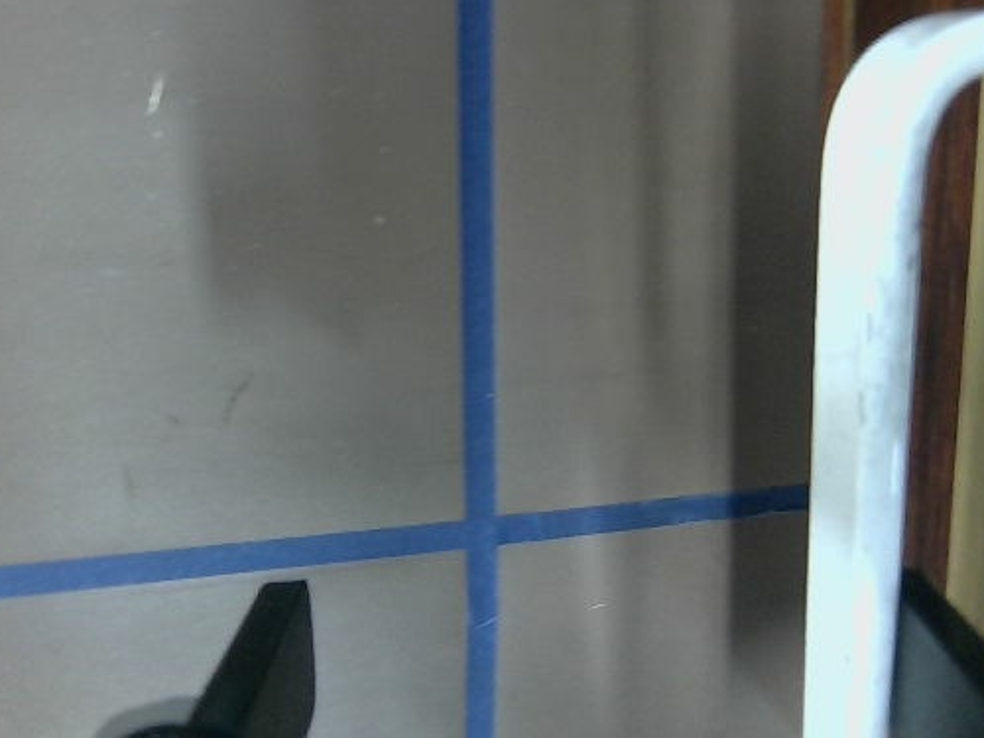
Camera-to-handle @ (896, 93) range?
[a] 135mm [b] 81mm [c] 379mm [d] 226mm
[a] 135mm
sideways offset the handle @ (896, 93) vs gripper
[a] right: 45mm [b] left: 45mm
[a] right: 45mm
